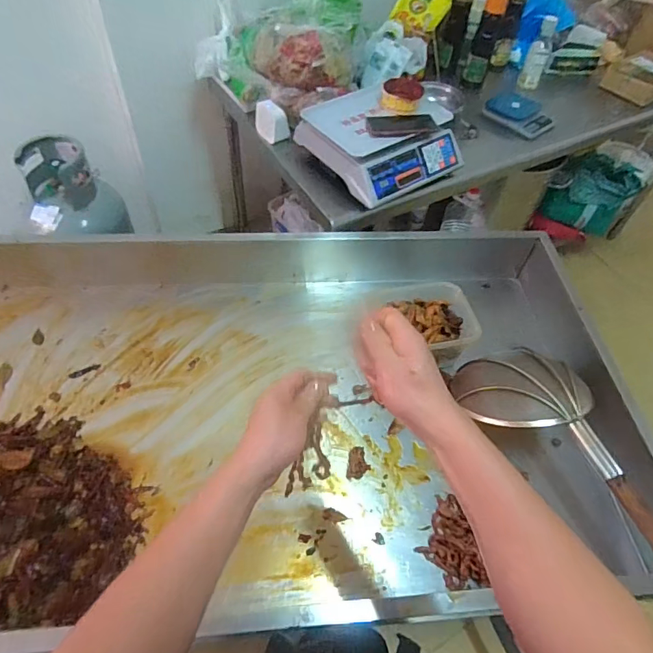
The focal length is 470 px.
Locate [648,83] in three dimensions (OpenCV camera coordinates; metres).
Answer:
(0.919, -0.694, 1.343)

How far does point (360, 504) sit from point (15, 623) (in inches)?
21.42

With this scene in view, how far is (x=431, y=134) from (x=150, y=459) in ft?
2.969

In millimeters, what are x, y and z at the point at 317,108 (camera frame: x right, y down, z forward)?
(-21, -483, 1043)

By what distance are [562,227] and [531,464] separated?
1.248 m

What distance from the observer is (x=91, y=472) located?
83.5 cm

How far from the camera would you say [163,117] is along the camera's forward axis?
4.470 ft

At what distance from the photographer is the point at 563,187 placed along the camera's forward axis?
1.705m

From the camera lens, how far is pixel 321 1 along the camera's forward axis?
1080mm

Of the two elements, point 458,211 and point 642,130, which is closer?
point 458,211

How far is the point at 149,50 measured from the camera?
4.054ft

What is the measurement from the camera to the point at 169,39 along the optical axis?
124.6 cm

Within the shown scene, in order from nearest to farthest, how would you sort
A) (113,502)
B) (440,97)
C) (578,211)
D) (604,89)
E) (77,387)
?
(113,502)
(77,387)
(440,97)
(604,89)
(578,211)

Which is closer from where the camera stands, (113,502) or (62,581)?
(62,581)

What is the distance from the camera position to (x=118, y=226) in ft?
4.598

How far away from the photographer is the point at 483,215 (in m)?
1.617

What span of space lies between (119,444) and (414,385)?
26.75 inches

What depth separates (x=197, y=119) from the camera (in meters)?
1.428

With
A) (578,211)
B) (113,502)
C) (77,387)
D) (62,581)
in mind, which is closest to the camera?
(62,581)

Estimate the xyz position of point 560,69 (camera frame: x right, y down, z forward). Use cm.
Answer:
(71.4, -78.3, 143.5)

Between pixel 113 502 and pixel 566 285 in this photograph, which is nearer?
pixel 113 502

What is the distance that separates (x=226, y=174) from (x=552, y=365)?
1.171 m

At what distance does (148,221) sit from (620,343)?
1857 millimetres
